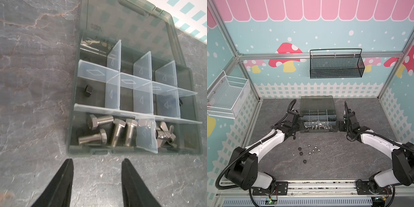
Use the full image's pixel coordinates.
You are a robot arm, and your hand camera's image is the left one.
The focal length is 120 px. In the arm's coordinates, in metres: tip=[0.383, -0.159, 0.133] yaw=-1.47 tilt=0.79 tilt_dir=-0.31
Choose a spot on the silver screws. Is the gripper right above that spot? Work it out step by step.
Silver screws: pixel (116, 132)
Spot straight below the gripper: (74, 152)
Gap right in the image ≈ 0.086 m
Gap up in the image ≈ 0.023 m
Image right, in the arm's axes = (cos(yaw), sin(yaw)) = (cos(-1.47), sin(-1.47)) = (0.101, -0.995)
Image up, in the arm's axes = (-sin(yaw), cos(yaw)) = (0.995, 0.101)
Move = gap right · image right + gap up · image up = 0.086 · (0.101, -0.995) + 0.023 · (0.995, 0.101) = (0.032, -0.083) m
Goal = tip + move = (0.383, -0.159) + (0.032, -0.083) = (0.415, -0.242) m
Length of the move = √(0.032² + (-0.083)²) = 0.089 m
Lined up (within 0.02 m)? 0.089 ≥ 0.02, so no
